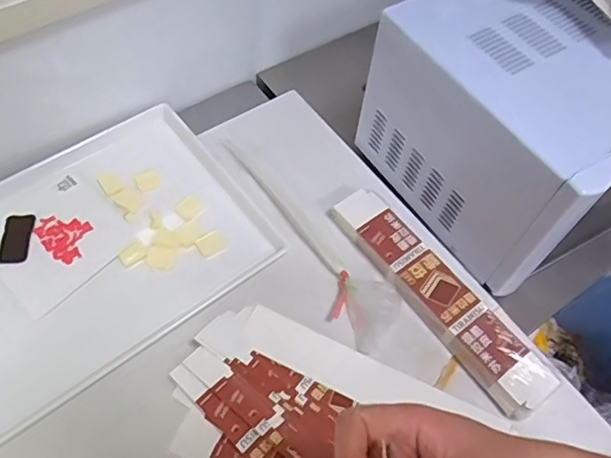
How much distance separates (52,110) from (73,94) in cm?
4.0

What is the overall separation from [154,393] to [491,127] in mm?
484

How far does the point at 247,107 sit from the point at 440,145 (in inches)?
15.14

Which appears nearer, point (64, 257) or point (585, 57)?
point (585, 57)

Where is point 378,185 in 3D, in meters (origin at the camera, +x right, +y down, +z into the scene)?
(0.108, -0.064, 0.809)

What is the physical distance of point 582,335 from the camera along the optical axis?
1250 mm

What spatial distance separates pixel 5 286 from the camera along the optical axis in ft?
2.25

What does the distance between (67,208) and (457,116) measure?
527mm

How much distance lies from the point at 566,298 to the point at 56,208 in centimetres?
73.8

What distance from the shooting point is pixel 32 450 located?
588 millimetres

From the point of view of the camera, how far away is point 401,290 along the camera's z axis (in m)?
0.71

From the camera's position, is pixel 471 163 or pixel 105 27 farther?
pixel 105 27

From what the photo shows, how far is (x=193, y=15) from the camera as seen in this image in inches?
33.33

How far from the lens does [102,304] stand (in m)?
0.69

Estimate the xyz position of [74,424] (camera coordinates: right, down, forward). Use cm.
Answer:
(-25.4, 21.5, 59.9)

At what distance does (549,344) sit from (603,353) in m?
0.11

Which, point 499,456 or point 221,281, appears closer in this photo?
point 499,456

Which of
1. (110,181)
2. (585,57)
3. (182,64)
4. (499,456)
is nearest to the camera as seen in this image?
(499,456)

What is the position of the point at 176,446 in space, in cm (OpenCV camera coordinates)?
(-14.2, 24.1, 60.4)

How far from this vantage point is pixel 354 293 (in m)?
0.69

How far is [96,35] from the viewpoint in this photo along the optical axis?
821 millimetres

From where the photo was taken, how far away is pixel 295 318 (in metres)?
0.70

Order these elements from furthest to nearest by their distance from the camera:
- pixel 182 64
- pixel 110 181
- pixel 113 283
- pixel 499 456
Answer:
1. pixel 182 64
2. pixel 110 181
3. pixel 113 283
4. pixel 499 456
